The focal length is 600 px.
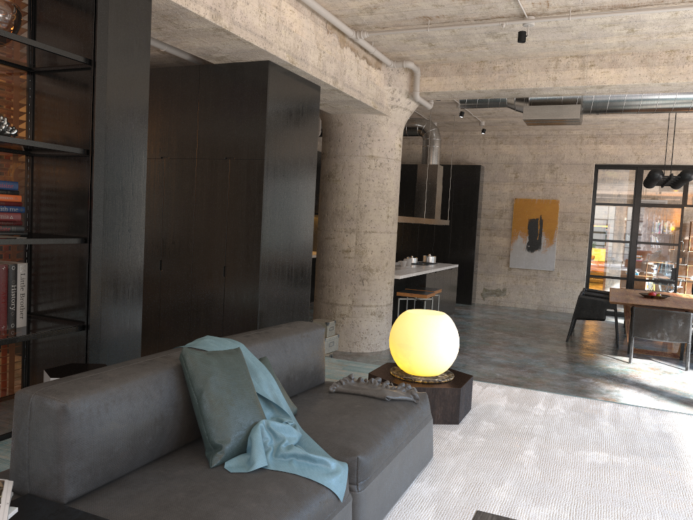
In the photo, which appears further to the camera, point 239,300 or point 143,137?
point 239,300

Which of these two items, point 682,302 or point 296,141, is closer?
point 296,141

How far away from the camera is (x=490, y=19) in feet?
18.7

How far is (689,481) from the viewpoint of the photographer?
3.03 m

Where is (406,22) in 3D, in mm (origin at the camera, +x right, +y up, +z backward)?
(588, 2336, -5894)

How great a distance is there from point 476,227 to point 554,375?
20.4ft

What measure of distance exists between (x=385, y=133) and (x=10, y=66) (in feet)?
15.6

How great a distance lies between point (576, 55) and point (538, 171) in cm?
623

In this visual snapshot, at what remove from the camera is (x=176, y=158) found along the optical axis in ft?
18.4

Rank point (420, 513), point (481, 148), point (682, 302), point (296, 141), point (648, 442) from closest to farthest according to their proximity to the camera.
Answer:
1. point (420, 513)
2. point (648, 442)
3. point (296, 141)
4. point (682, 302)
5. point (481, 148)

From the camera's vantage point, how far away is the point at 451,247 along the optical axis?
13.1 meters

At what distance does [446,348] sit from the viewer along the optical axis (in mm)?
3777

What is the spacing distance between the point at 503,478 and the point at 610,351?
21.2 ft

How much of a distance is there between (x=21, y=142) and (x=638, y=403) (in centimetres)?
585

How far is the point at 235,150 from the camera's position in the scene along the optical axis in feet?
17.5

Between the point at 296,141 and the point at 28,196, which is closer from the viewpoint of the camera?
the point at 28,196

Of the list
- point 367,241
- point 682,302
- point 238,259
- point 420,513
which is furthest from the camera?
point 682,302

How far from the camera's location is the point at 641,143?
1193cm

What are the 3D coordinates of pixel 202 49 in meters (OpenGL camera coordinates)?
(-1.18, 1.73, -4.94)

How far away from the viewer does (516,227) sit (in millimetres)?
12940

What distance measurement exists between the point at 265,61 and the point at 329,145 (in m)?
2.63

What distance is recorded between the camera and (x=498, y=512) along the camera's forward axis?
2.59 m

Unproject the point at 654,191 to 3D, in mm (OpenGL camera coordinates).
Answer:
(6207, 1383, -12085)
